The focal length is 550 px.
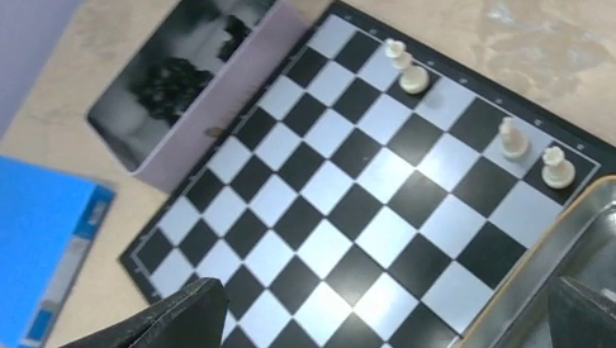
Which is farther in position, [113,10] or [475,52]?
[113,10]

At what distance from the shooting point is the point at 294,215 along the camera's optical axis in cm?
39.7

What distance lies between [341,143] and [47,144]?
0.38 metres

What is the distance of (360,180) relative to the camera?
380 millimetres

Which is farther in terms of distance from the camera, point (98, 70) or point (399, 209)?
point (98, 70)

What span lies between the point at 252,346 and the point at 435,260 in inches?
5.41

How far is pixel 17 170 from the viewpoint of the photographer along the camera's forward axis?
62.6cm

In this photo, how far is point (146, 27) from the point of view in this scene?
0.63 meters

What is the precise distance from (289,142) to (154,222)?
13.7 centimetres

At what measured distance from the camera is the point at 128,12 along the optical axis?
2.174 feet

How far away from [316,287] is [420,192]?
93 millimetres

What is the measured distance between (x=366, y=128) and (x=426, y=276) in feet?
0.40

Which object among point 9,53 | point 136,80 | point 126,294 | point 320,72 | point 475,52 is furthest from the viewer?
point 9,53

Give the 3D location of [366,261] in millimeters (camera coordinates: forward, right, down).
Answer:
(350, 38, 56)

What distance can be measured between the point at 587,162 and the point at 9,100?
655mm

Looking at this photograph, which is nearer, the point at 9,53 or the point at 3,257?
the point at 3,257

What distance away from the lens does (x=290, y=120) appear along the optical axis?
439 mm

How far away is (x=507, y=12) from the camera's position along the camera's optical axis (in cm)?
39.7

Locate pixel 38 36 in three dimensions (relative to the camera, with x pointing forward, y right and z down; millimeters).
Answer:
(720, -312, -159)

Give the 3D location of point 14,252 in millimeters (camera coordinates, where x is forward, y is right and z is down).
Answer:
(564, -277, 77)

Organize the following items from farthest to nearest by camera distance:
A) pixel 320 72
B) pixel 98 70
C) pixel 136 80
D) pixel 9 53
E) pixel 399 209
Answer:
pixel 9 53, pixel 98 70, pixel 136 80, pixel 320 72, pixel 399 209

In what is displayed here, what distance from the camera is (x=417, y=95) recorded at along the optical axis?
386 mm

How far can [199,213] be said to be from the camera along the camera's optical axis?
44.9 centimetres
